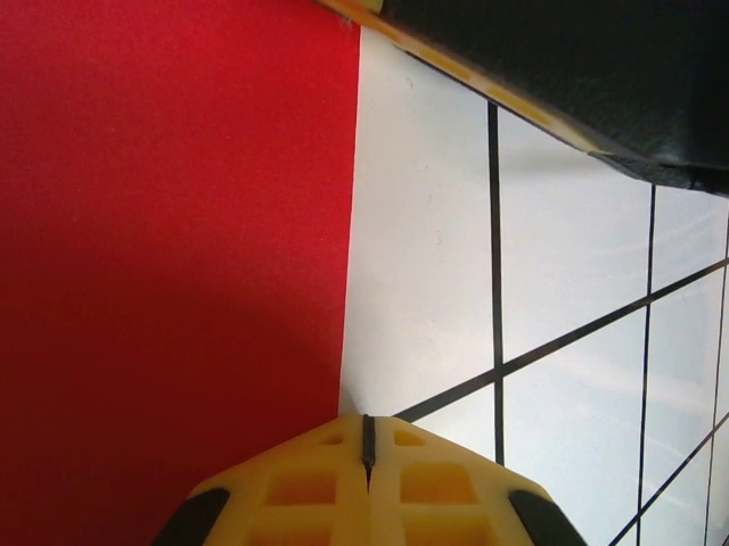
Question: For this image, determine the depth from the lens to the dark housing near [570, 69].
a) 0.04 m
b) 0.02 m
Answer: a

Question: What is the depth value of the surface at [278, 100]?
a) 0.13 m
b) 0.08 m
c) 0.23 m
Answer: b

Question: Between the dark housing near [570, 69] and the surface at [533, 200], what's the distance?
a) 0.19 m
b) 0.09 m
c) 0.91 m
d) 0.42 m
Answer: b

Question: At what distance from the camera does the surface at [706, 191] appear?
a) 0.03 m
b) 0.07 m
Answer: b

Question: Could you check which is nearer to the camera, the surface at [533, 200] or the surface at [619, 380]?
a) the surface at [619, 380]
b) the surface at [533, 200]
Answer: b

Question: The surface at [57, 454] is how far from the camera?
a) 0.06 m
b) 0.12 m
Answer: a

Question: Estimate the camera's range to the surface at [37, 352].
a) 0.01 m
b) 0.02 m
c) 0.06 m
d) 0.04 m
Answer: c

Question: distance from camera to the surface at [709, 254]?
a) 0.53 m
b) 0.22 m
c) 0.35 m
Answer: b

